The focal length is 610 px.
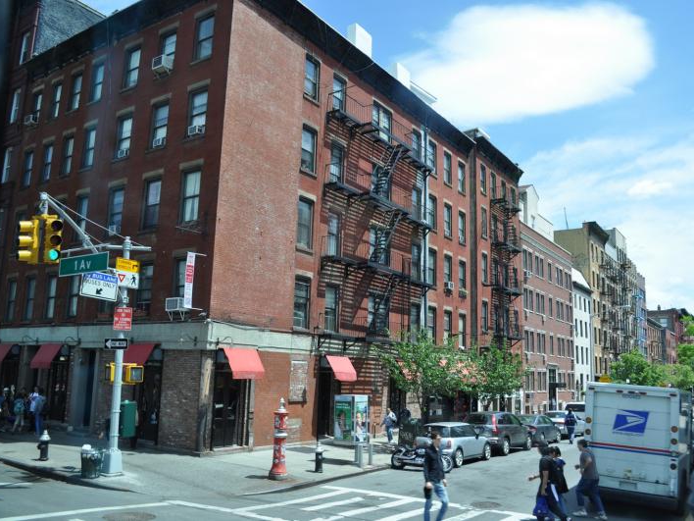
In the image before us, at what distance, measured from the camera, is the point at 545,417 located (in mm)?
31571

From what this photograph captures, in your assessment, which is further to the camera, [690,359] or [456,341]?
[690,359]

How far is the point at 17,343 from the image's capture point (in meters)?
31.1

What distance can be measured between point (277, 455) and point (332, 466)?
3.48 m

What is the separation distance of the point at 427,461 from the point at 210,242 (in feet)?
43.4

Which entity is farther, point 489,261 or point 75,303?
point 489,261

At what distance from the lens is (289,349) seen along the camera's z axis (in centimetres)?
2566

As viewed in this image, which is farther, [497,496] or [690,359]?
[690,359]

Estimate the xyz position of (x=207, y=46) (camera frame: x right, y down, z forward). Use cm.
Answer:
(-573, -879, 2530)

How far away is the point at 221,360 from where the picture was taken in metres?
22.3

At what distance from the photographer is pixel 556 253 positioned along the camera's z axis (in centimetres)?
5806

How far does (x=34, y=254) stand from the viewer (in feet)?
45.6

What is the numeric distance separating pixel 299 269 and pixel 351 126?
799 centimetres

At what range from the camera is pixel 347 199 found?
2971 centimetres

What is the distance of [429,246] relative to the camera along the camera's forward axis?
3618 cm

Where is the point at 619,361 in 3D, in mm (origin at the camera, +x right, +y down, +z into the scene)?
(30836, 11444, 68380)

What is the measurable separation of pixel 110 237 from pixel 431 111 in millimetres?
19879

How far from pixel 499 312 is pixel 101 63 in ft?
98.5

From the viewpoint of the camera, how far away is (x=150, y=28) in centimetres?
2753

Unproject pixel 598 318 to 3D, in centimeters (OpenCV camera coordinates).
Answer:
(2925, 673, 7024)

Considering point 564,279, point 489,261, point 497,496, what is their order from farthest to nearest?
point 564,279 → point 489,261 → point 497,496

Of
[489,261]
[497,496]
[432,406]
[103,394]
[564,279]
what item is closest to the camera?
[497,496]

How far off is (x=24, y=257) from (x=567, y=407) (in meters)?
34.3
